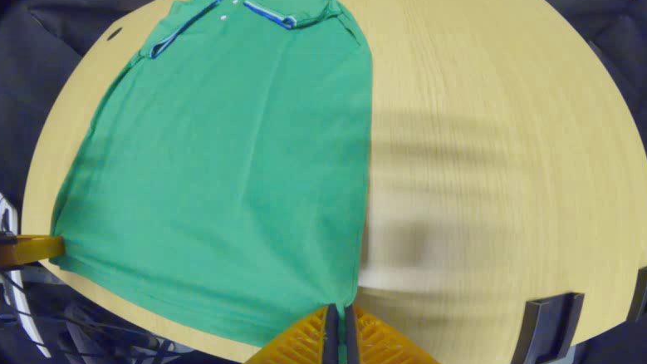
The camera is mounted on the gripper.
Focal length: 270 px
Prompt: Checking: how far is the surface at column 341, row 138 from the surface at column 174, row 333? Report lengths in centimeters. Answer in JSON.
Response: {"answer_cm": 26.1}

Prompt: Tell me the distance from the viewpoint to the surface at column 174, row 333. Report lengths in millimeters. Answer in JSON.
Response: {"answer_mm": 190}

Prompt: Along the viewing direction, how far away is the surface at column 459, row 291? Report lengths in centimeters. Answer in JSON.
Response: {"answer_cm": 15.9}

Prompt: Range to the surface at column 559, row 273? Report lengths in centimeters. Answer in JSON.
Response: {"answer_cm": 14.2}

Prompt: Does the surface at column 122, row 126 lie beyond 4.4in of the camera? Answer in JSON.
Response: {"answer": true}

